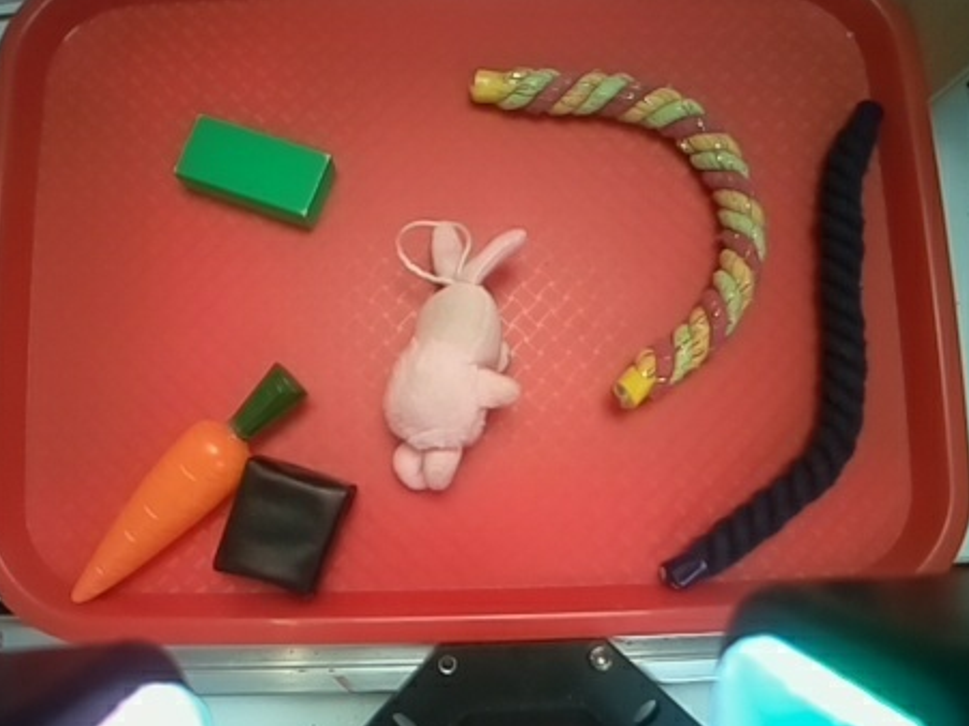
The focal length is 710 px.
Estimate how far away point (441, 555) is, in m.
0.28
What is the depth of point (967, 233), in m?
0.30
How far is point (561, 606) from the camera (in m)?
0.27
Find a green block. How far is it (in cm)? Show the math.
Location: (256, 172)
Endpoints: (186, 144), (326, 194)
Apparent size = √((326 − 186)² + (194 − 144)²) = 149 px
True size ≈ 6.3 cm
Depth = focal length × true size ÷ apparent size = 710 × 6.3 ÷ 149 = 30.0 cm
